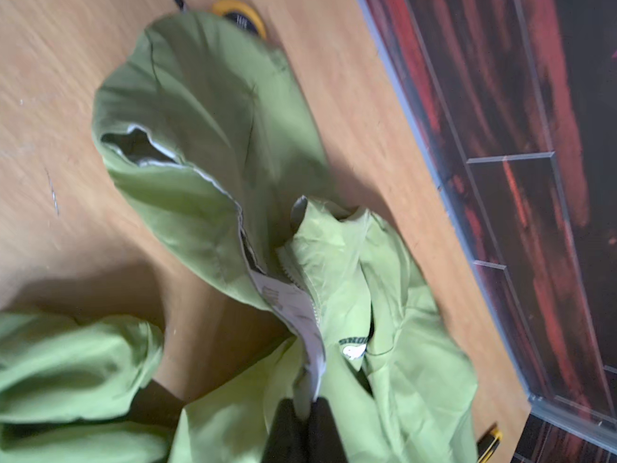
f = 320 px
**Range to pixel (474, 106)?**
0.42 m

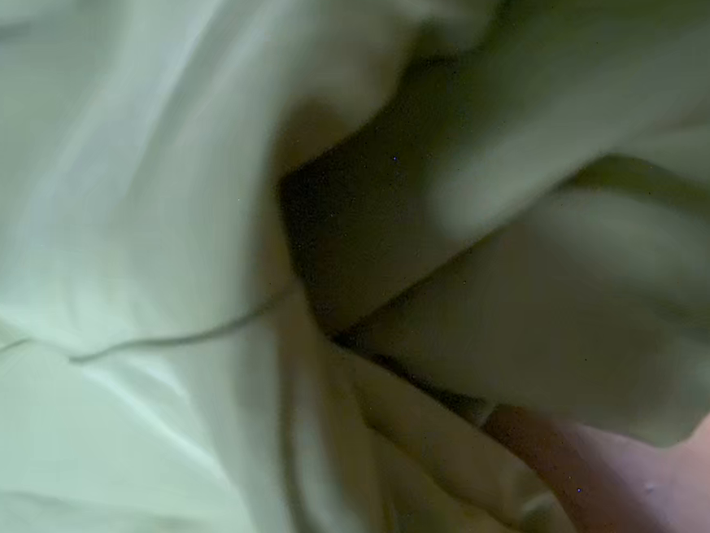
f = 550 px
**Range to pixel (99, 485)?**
0.15 m

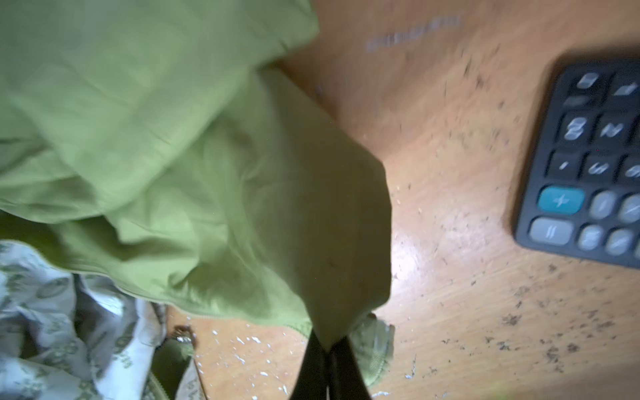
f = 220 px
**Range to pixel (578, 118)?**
0.14 m

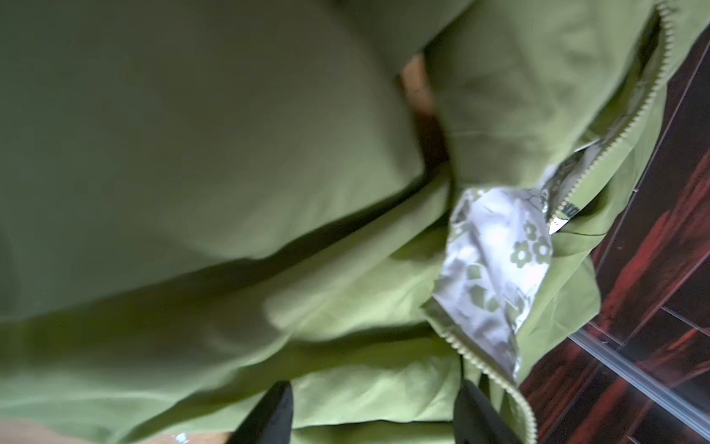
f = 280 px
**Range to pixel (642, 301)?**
0.53 m

